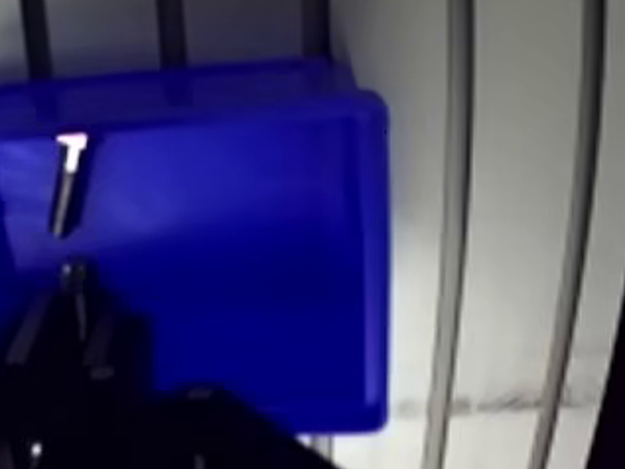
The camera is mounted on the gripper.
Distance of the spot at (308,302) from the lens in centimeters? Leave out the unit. 28.1
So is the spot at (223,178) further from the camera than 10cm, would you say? Yep
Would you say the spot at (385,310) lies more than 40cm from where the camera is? Nope
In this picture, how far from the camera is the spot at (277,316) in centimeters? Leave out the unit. 27.4
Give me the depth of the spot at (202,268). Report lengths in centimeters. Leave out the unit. 28.5
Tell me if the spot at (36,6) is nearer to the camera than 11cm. Nope
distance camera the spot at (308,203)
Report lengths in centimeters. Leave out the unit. 27.6
